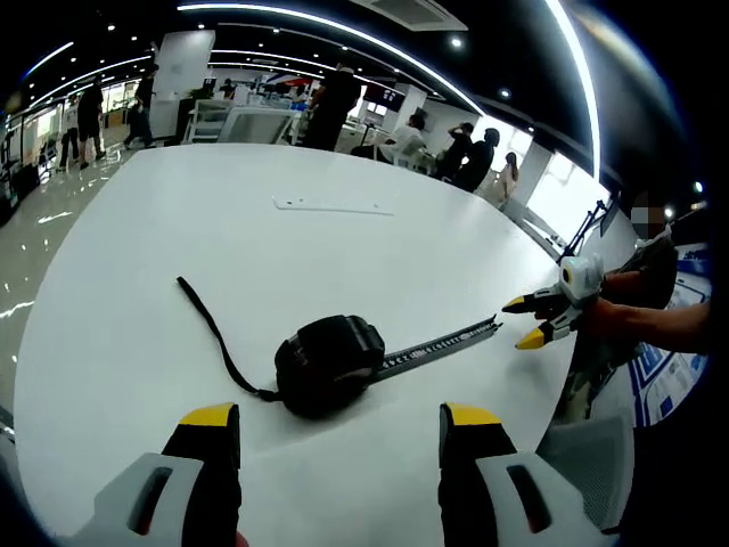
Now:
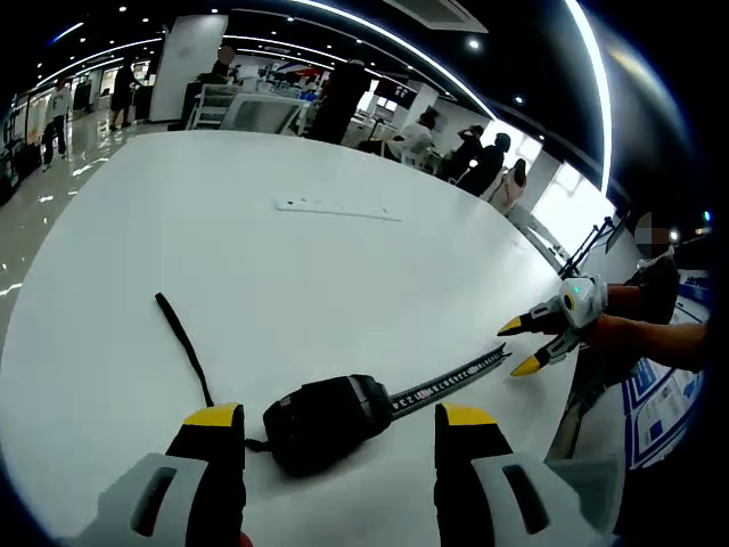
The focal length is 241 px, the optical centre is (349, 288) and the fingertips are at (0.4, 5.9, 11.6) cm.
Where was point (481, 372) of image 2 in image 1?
[473, 338]
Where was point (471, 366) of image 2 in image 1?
[462, 333]
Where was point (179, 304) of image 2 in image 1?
[198, 286]
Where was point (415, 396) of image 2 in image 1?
[410, 355]
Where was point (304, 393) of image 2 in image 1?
[310, 331]
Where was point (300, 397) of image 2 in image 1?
[306, 334]
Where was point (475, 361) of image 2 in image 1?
[467, 329]
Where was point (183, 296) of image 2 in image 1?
[202, 283]
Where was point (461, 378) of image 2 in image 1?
[454, 343]
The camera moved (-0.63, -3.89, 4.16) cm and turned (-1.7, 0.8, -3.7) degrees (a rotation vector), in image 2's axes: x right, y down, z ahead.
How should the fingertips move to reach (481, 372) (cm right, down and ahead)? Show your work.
Match in image 1: (473, 338)
Lens distortion: too large to triangulate
Depth ≈ 28.3 cm
Right of the camera ≈ 18.2 cm
Down from the camera ≈ 11.6 cm
From the fingertips = (right, down, depth) − fingertips = (18.2, 11.6, 28.3) − (0.4, 5.9, 11.6) = (17.8, 5.7, 16.7) cm
Between the fingers? no
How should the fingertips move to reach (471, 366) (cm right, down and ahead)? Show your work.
Match in image 1: (462, 333)
Lens distortion: too large to triangulate
Depth ≈ 28.2 cm
Right of the camera ≈ 16.3 cm
Down from the camera ≈ 10.5 cm
From the fingertips = (right, down, depth) − fingertips = (16.3, 10.5, 28.2) − (0.4, 5.9, 11.6) = (15.9, 4.6, 16.6) cm
Between the fingers? no
